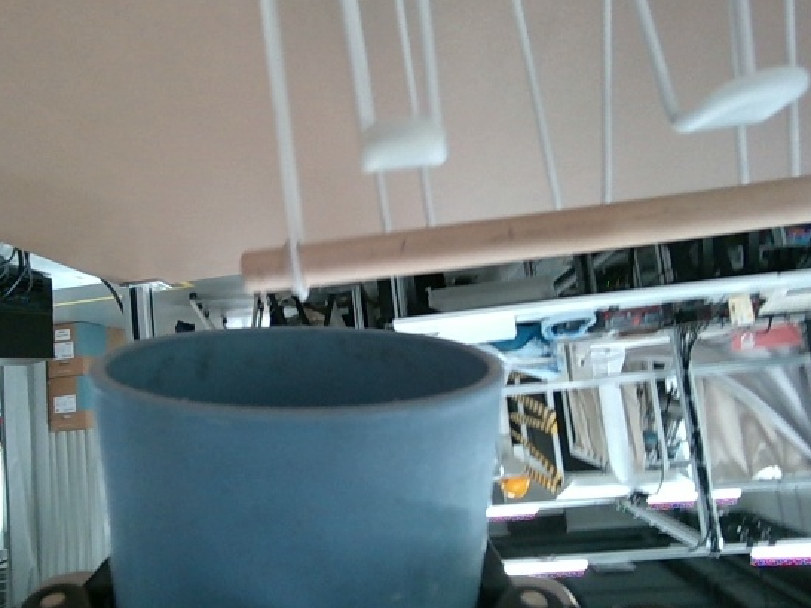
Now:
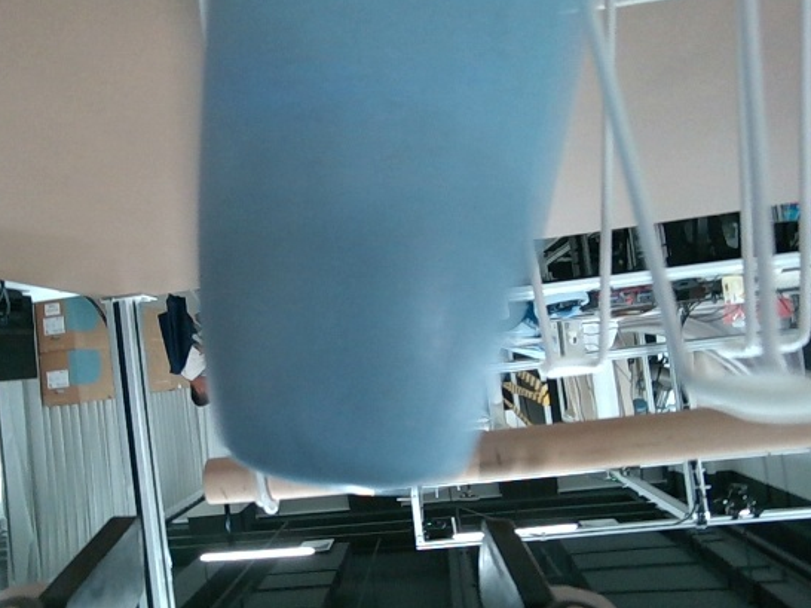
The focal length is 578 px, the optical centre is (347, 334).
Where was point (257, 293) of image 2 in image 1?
moved
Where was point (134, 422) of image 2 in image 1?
hidden
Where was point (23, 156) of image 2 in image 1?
[65, 84]
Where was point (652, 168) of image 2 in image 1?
[653, 137]
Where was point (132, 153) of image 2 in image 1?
[166, 86]
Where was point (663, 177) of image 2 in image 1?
[664, 150]
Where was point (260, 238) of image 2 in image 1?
moved
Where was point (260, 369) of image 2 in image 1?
moved
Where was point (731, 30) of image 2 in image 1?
out of view
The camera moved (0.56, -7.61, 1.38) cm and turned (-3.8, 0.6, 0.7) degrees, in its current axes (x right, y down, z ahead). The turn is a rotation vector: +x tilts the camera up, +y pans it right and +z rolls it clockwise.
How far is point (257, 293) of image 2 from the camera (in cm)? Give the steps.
Same point in image 1: it moved, so can't triangulate
Depth by eye ~ 12.7 cm
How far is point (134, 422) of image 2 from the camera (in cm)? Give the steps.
Same point in image 1: hidden, so can't triangulate
Depth by eye ~ 87.7 cm
